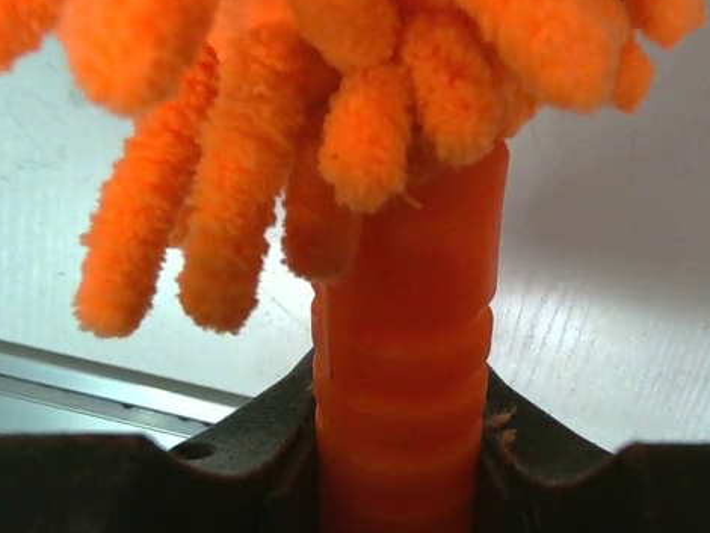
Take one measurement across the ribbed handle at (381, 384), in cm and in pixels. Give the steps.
Physical size ≈ 2.3 cm
Opposite edges: (316, 379), (483, 394)
Apparent size = √((483 − 316)² + (394 − 379)²) = 168 px
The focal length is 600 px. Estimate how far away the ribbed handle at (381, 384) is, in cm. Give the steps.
Depth = focal length × physical size ÷ apparent size = 600 × 2.3 ÷ 168 = 8.2 cm
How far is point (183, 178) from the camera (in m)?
0.066
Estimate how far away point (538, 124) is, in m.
0.192
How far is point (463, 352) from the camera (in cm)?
8.0
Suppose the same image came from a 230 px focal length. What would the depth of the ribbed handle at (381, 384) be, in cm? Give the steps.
Depth = focal length × physical size ÷ apparent size = 230 × 2.3 ÷ 168 = 3.1 cm
